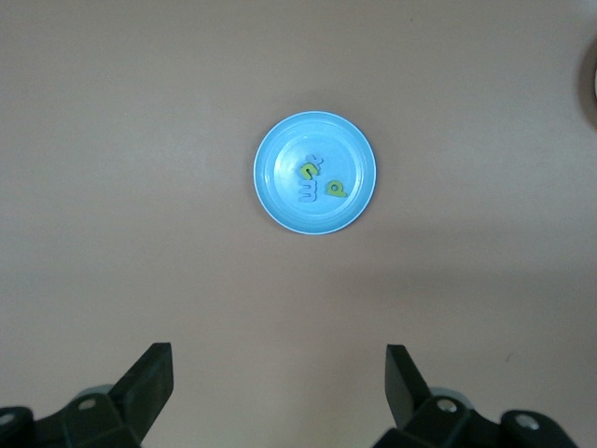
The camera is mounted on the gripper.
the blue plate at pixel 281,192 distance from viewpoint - 61 cm.
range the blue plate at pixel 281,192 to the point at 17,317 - 54 cm.
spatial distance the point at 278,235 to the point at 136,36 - 40 cm.
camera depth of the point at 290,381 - 66 cm.
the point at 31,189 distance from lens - 62 cm.
